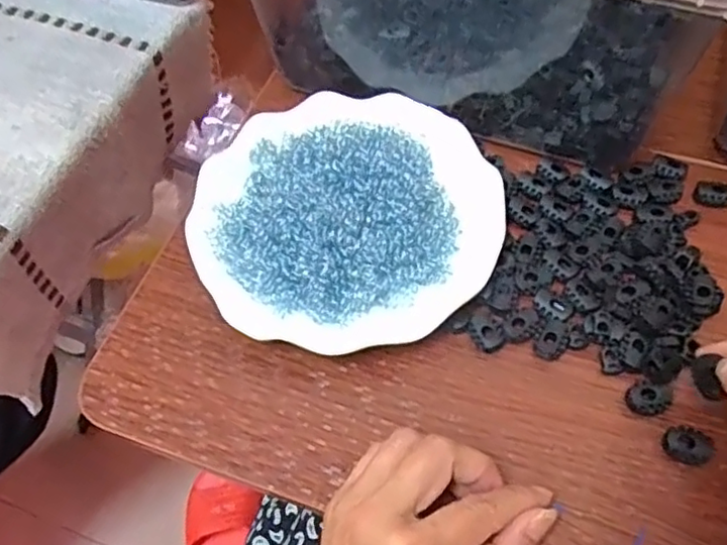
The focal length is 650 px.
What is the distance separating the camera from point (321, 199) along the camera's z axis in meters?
0.372

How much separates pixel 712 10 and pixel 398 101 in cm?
19.4

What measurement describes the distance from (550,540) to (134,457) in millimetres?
675

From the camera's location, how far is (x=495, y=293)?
372mm

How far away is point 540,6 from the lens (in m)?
0.457

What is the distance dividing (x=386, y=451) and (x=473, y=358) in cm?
8.8

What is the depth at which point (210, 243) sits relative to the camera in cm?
37.6

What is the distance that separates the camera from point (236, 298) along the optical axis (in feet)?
1.184

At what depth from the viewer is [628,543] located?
1.010 ft

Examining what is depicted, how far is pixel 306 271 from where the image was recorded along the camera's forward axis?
36.0 cm

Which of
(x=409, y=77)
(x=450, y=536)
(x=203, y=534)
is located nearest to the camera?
(x=450, y=536)

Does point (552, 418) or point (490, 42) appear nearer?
point (552, 418)

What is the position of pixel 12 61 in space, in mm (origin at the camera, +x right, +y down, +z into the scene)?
(-296, -178, 545)

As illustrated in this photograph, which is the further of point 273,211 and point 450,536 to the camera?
point 273,211

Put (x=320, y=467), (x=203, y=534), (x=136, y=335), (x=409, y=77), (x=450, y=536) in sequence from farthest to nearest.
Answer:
(x=203, y=534)
(x=409, y=77)
(x=136, y=335)
(x=320, y=467)
(x=450, y=536)

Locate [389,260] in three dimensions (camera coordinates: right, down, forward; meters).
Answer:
(0.015, -0.007, 0.366)

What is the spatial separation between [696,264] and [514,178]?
11.8 centimetres

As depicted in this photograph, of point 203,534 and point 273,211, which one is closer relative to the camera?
point 273,211

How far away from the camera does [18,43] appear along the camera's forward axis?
0.554m

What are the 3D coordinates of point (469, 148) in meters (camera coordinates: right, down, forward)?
(0.067, -0.079, 0.411)

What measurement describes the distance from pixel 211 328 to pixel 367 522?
15.5 centimetres

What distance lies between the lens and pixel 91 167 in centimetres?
50.7
